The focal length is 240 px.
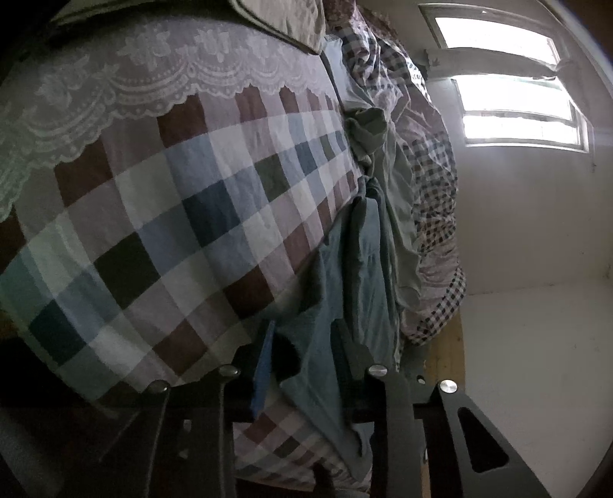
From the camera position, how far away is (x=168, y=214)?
8.8cm

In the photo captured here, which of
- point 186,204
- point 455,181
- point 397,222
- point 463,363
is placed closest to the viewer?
point 186,204

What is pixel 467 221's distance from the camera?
1.25 metres

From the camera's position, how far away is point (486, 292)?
1445 mm

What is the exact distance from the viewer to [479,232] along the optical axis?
4.082 ft

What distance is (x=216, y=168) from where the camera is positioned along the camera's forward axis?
0.10m

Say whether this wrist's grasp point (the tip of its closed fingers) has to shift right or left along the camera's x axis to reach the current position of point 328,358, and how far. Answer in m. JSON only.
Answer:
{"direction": "right", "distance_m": 0.024}

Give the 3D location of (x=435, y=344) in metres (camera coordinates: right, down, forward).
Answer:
(0.863, 0.512, 1.278)

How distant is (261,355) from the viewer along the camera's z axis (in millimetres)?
93

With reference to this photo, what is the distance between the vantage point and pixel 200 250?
10.4 centimetres

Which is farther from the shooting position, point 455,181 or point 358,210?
point 455,181

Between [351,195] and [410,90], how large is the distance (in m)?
0.78

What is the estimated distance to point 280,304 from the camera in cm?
14.5

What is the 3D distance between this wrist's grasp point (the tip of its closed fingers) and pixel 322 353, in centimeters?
6.3

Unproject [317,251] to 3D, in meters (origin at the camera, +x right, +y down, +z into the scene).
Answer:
(0.012, -0.010, 0.177)

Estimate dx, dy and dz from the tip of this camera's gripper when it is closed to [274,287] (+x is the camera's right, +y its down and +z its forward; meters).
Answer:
(-0.016, -0.021, 0.010)

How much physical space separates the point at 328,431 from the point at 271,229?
21.2 cm

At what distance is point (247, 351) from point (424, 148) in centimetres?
93.4

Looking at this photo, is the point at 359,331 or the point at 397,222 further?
the point at 397,222

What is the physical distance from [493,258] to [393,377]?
71.71 inches

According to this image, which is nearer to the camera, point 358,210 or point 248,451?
point 248,451

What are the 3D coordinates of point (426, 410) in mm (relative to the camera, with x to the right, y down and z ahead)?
(43, 50, 62)

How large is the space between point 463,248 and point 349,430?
158.0 centimetres

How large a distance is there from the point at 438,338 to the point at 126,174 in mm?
1655

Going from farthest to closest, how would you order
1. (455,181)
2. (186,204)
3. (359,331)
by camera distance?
(455,181)
(359,331)
(186,204)

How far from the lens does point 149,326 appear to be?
3.52 inches

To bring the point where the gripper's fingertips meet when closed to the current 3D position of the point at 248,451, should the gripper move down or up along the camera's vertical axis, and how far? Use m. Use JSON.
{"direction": "down", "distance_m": 0.114}
